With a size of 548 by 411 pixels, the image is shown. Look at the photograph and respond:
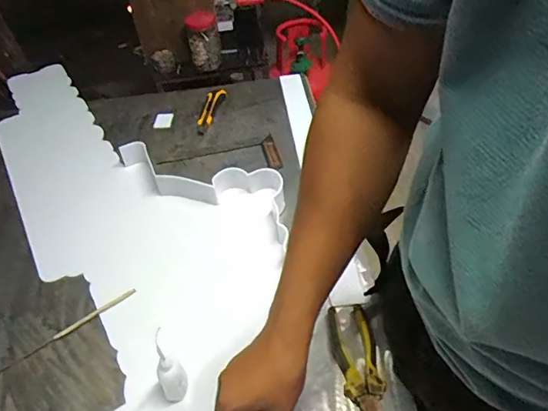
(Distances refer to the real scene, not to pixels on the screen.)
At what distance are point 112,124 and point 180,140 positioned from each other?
0.203 metres

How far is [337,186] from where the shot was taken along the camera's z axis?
0.414m

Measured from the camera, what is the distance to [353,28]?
0.350 meters

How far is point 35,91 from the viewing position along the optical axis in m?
1.134

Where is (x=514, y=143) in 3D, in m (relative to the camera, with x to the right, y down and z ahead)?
(0.133, -0.034, 0.256)

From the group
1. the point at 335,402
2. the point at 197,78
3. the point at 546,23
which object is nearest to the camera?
the point at 546,23

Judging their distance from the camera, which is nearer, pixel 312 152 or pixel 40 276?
pixel 312 152

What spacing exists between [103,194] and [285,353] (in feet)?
1.886

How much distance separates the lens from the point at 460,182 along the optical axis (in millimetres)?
300

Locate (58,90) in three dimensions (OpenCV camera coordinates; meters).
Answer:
(-0.578, -0.308, 1.163)

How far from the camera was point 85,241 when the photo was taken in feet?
2.645

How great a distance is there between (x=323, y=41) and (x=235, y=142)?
3.766ft

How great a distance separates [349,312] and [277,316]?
0.847 ft

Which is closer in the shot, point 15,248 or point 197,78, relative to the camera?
point 15,248

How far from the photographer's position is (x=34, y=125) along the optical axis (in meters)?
1.120

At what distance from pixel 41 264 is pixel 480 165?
0.705 meters

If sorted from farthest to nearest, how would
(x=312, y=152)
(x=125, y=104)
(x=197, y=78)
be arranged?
(x=197, y=78) > (x=125, y=104) > (x=312, y=152)

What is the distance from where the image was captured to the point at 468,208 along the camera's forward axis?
0.297 metres

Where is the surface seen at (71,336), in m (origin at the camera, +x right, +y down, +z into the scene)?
(-0.305, 0.198, 0.657)

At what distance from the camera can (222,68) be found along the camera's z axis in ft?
5.481

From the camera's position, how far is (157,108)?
3.639ft

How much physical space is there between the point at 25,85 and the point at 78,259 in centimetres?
62.6

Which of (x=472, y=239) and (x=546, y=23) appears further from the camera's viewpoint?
(x=472, y=239)
